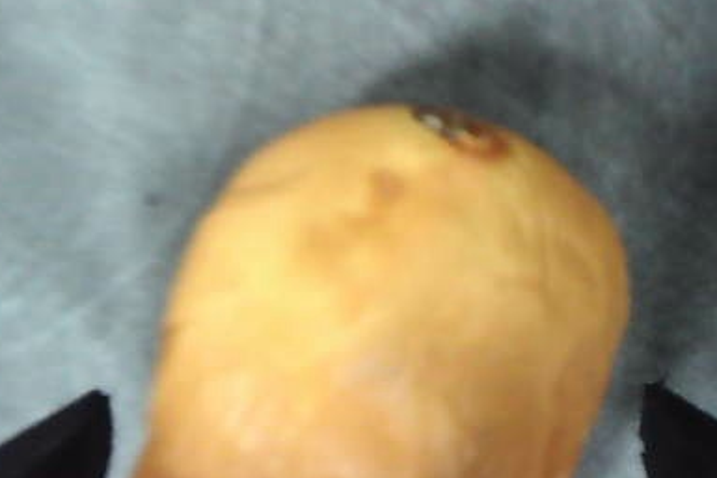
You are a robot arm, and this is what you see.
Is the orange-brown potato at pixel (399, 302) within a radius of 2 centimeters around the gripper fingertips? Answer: No
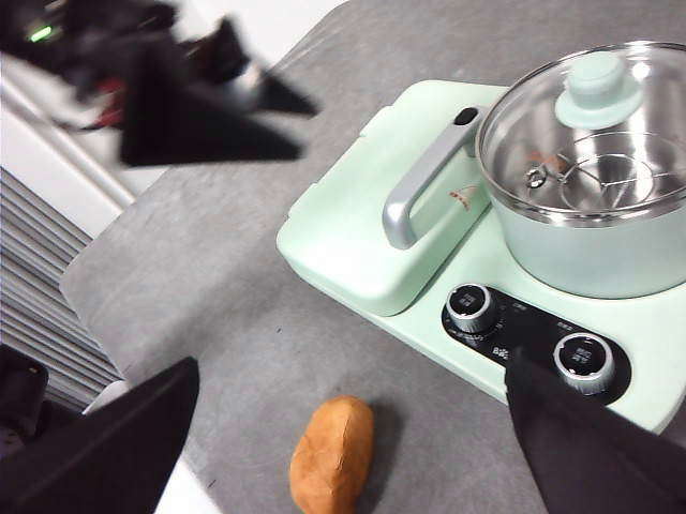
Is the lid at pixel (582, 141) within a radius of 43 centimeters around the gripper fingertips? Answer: Yes
